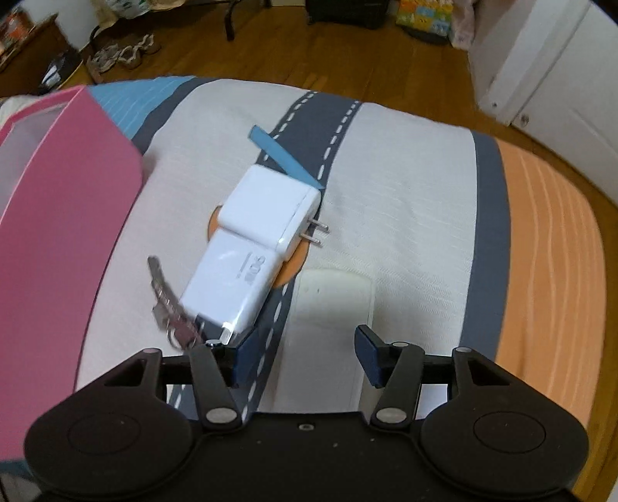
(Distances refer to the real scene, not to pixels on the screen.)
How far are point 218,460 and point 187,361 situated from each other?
50 millimetres

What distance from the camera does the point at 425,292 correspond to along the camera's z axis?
17.8 cm

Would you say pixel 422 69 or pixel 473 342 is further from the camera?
pixel 422 69

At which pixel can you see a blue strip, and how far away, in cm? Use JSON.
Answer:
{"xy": [284, 156], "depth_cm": 21.5}

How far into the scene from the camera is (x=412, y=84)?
82.9cm

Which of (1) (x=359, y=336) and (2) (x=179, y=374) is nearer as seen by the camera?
(2) (x=179, y=374)

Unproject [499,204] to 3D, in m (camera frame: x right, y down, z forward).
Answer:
(0.160, -0.053, 0.194)

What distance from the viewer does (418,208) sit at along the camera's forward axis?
197 millimetres

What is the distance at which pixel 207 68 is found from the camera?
0.879 m

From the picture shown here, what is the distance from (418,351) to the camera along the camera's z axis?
89 mm

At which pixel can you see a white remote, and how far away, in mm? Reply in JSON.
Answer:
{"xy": [334, 309], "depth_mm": 172}

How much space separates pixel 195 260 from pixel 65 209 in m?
0.107

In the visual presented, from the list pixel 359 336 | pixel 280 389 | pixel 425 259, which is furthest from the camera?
pixel 425 259

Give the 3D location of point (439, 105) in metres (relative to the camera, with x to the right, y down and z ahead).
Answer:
(0.468, -0.566, 0.799)

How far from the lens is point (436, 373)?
0.279 ft

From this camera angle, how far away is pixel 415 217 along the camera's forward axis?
0.639ft

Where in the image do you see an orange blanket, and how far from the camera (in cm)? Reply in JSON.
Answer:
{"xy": [549, 251], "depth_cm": 17.8}

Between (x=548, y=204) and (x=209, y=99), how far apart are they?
349 mm

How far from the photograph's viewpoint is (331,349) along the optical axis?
16.4 cm

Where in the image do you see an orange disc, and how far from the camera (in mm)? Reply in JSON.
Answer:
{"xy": [288, 267], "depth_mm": 189}

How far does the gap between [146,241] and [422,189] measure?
21.7cm
